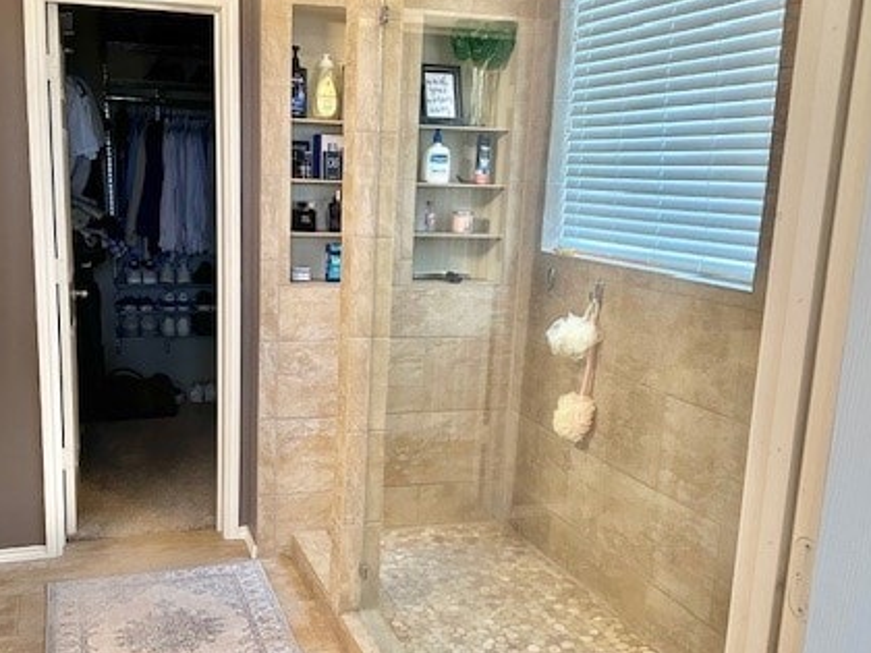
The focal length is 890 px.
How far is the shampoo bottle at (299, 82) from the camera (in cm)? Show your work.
Opposite edges: (299, 47), (298, 118)
Actual size ~ 26.4 cm
Size in the image = sqrt((299 - 298)**2 + (118 - 47)**2) = 71 px
Distance = focal length * actual size / size in the image = 890 * 26.4 / 71 = 330.9 cm
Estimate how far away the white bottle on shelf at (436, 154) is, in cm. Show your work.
Opposite edges: (437, 129), (437, 185)
Actual size ~ 20.8 cm
Size in the image = 185 - 129 = 56 px
Distance = focal length * actual size / size in the image = 890 * 20.8 / 56 = 330.6 cm
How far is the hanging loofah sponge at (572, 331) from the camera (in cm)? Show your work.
Opposite edges: (573, 313), (573, 361)
Actual size ~ 16.7 cm
Size in the image = 361 - 313 = 48 px
Distance = focal length * actual size / size in the image = 890 * 16.7 / 48 = 309.6 cm
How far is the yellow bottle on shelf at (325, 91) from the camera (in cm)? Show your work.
Opposite edges: (328, 54), (324, 121)
Actual size ~ 25.2 cm
Size in the image = sqrt((328 - 324)**2 + (121 - 54)**2) = 67 px
Distance = focal length * actual size / size in the image = 890 * 25.2 / 67 = 334.7 cm
